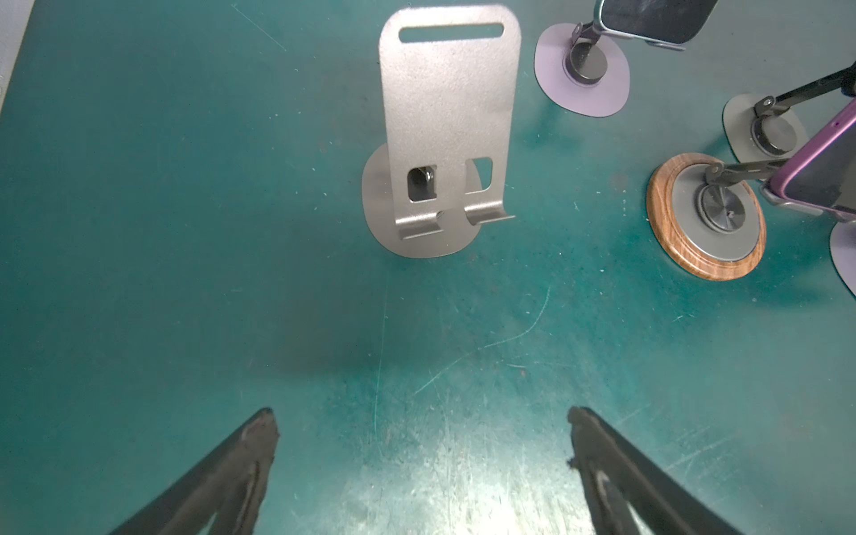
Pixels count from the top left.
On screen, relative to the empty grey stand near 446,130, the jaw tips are lower.
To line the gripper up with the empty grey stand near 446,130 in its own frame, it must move 8 cm up.
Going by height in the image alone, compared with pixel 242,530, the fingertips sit higher.
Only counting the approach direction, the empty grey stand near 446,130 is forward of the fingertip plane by 8 cm.
